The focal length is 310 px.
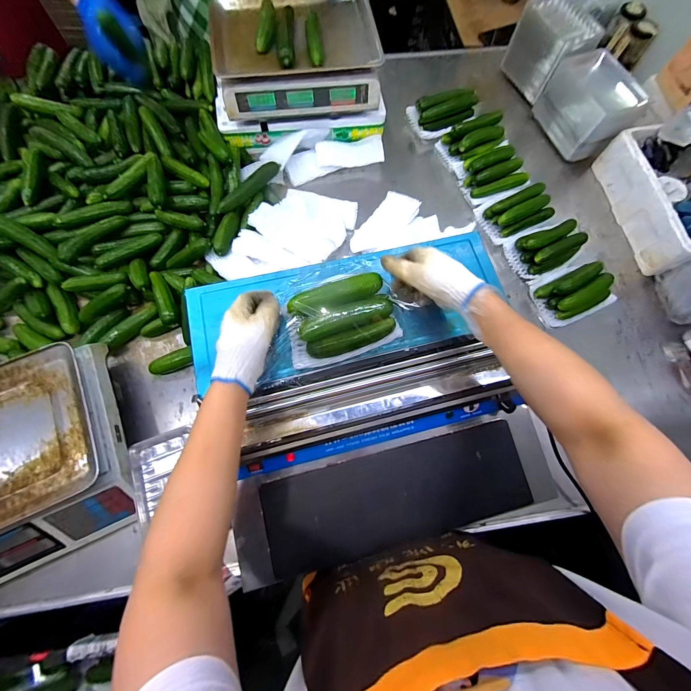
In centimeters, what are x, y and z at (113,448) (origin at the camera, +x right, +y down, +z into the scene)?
(-36.6, 16.2, 48.7)

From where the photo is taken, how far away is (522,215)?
0.698 metres

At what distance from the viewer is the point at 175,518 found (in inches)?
11.00

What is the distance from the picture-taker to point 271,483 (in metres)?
0.445

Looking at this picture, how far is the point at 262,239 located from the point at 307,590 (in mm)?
630

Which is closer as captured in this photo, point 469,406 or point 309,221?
point 469,406

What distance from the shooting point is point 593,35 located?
2.491 feet

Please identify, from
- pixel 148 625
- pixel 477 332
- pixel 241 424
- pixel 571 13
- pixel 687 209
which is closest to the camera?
pixel 148 625

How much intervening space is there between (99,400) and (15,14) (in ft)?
3.659

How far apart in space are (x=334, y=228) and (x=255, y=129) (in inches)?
12.14

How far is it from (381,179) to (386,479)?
715 mm

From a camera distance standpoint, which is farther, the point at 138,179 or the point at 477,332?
the point at 138,179

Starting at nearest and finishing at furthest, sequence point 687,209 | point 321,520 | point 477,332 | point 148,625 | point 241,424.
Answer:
point 148,625 → point 241,424 → point 477,332 → point 321,520 → point 687,209

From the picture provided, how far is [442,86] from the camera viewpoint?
2.926 ft

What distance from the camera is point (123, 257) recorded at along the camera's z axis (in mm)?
616

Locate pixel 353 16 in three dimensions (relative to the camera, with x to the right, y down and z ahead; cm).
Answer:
(1.8, -70.9, 66.7)

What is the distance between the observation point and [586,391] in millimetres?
312

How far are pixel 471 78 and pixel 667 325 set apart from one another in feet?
2.753

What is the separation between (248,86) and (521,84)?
0.746 meters

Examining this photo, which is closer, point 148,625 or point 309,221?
point 148,625

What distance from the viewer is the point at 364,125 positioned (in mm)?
757

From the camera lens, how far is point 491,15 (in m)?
1.206

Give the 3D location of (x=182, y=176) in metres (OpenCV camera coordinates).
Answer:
(-0.351, -0.366, 0.669)
